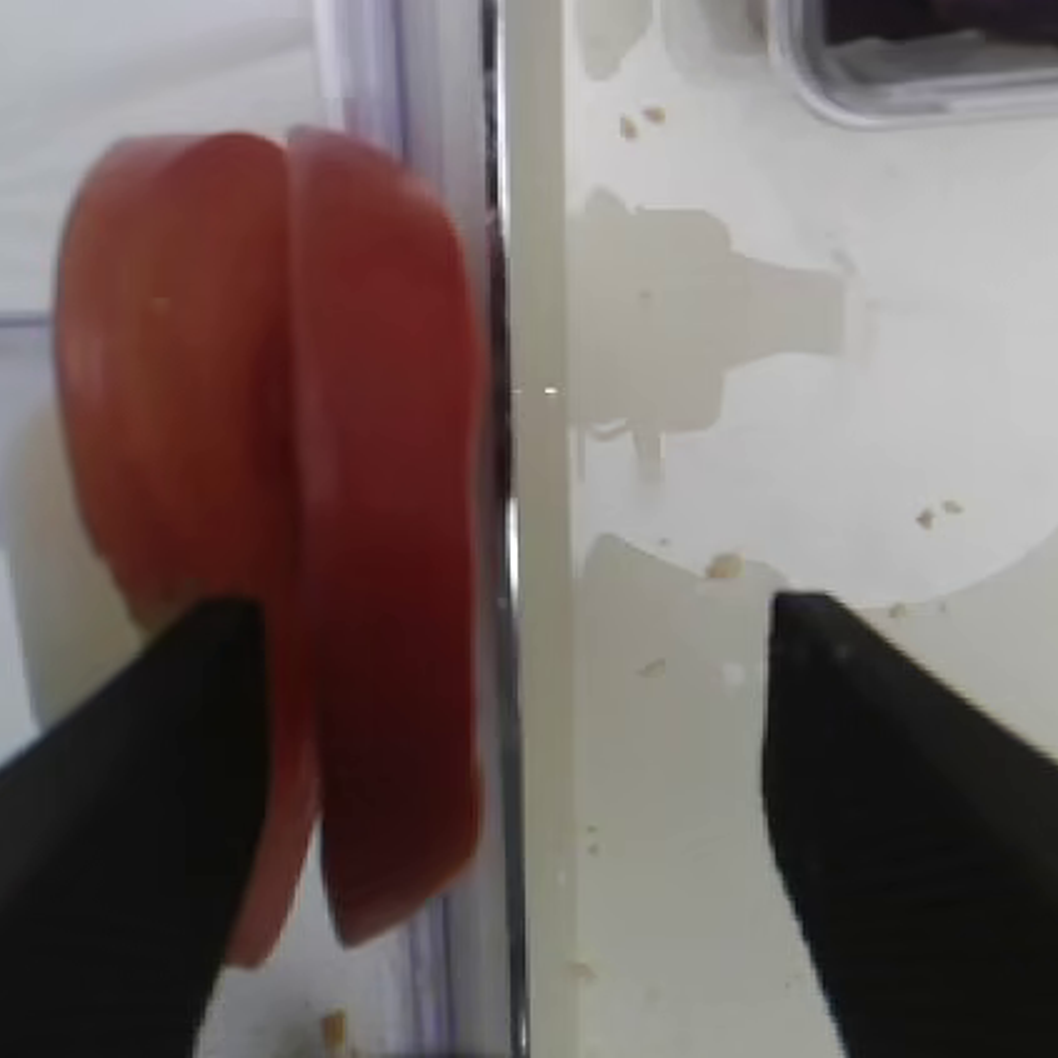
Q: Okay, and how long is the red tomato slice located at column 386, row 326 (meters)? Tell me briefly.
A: About 0.076 m, I think.
